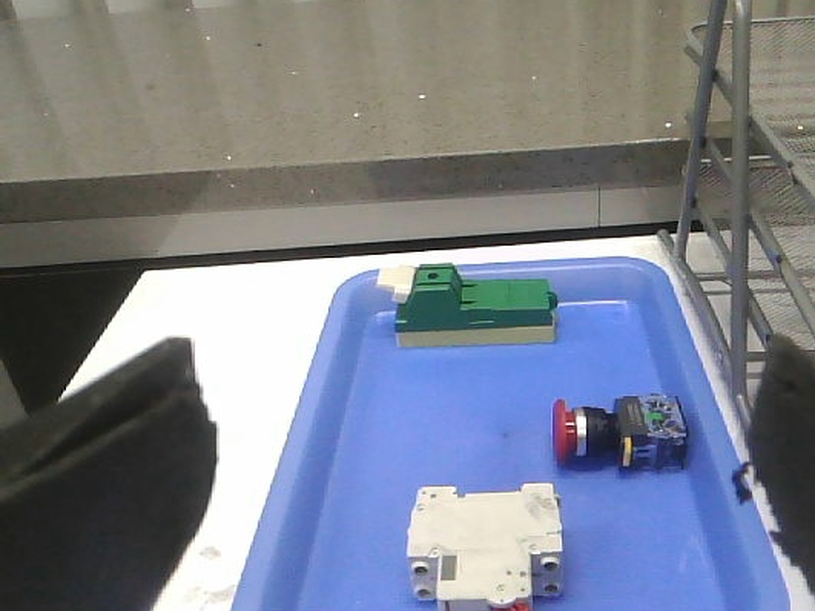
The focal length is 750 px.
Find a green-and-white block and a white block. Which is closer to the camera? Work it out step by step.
Green-and-white block: at (475, 310), depth ≈ 54.3 cm
White block: at (484, 545), depth ≈ 36.6 cm
Depths: 36.6 < 54.3
Answer: white block
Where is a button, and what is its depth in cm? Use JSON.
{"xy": [620, 432], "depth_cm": 43.5}
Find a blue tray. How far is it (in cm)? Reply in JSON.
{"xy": [384, 461], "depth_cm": 46.3}
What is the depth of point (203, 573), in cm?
40.4
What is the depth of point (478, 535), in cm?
37.1
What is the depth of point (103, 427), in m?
0.07
